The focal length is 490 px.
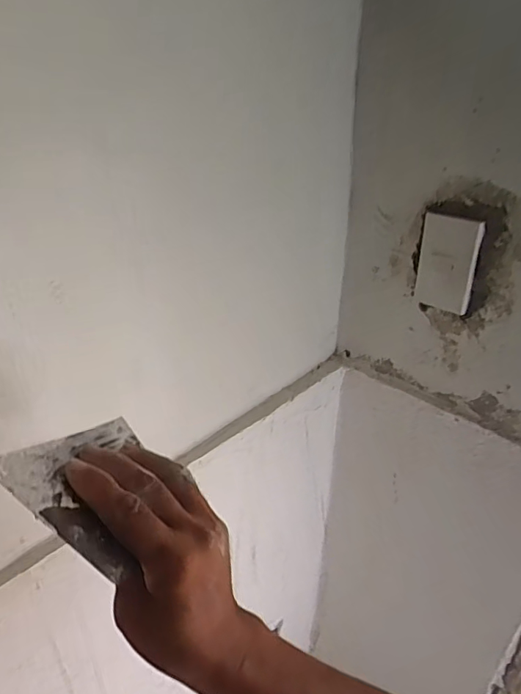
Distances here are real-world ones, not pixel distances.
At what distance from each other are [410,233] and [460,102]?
159 mm

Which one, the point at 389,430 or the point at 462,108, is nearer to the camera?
the point at 462,108

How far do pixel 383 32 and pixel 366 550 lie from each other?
0.862 m

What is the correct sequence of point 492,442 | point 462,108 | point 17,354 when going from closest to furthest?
1. point 17,354
2. point 462,108
3. point 492,442

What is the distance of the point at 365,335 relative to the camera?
2.528ft

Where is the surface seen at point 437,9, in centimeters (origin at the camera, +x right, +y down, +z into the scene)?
(19.0, -36.3, 52.7)

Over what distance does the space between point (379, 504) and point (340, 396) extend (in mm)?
219

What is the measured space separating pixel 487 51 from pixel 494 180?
0.425 feet

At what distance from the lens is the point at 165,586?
276mm

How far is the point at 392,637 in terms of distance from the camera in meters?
0.996

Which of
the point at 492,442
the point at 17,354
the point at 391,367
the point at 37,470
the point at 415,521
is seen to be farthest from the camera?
the point at 415,521

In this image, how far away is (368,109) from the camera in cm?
62.3

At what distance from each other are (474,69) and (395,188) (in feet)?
0.506

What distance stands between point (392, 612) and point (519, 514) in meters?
0.413

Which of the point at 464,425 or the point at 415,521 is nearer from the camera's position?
the point at 464,425

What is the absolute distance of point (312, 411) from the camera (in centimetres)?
78.6

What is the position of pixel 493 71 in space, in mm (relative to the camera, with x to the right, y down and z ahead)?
(244, -288, 513)

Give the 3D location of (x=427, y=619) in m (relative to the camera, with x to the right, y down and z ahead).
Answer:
(0.310, 0.507, 0.912)

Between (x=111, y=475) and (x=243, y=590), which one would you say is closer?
(x=111, y=475)

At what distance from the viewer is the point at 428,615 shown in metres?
0.907

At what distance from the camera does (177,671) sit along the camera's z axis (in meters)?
0.288

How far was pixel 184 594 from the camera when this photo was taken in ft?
0.902

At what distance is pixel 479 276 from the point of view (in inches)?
23.76
